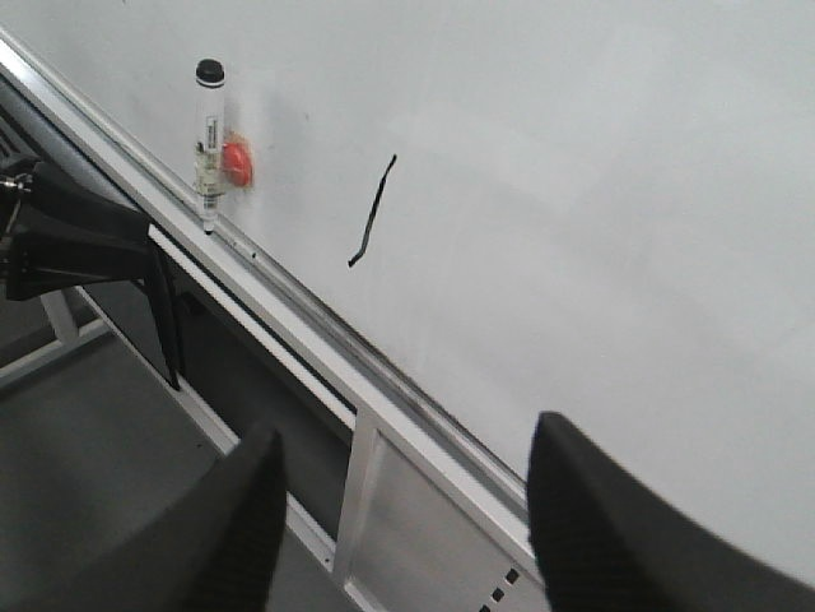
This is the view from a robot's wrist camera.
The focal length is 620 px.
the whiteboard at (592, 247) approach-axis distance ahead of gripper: 12.6 cm
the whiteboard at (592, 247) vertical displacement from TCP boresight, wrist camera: up: 0.4 cm
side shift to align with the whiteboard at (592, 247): right: 6.9 cm
